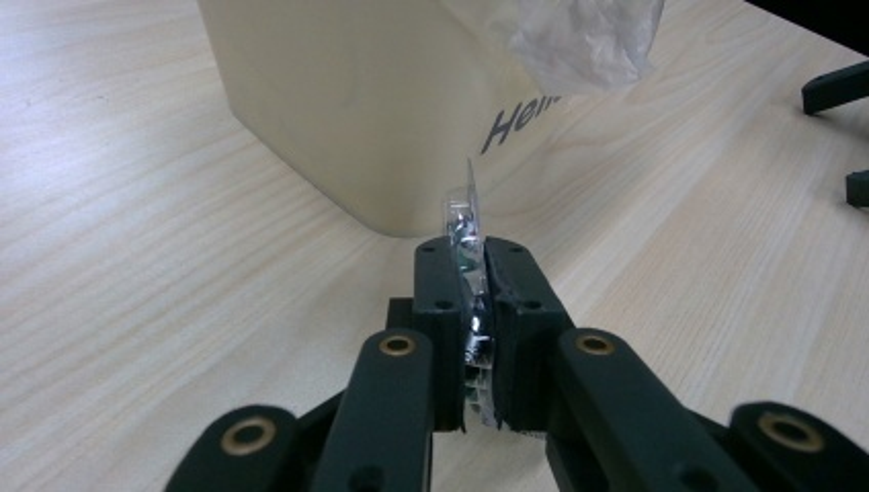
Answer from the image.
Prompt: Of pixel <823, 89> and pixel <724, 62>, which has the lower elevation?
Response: pixel <724, 62>

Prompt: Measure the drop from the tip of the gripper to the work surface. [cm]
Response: around 6.5cm

